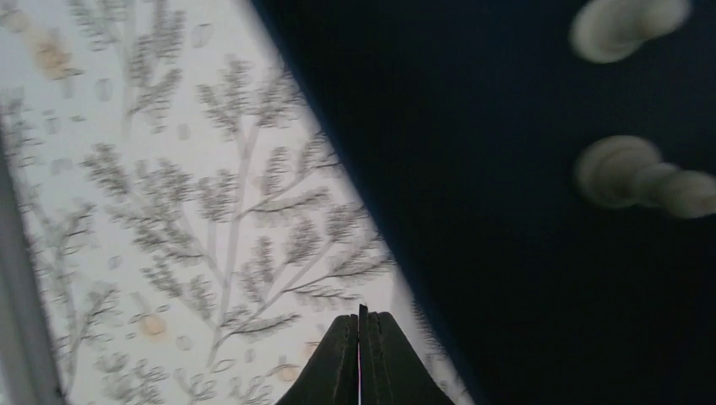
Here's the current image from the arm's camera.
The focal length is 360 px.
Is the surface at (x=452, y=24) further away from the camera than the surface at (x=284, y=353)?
Nope

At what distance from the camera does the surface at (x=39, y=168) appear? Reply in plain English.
About 4.8 in from the camera.

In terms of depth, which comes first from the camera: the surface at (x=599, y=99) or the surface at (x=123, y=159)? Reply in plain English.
Pretty sure it's the surface at (x=599, y=99).

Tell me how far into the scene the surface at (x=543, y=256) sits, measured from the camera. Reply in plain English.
4.4 in from the camera.

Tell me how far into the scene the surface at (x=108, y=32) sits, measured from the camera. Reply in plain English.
It's 4.2 in away.

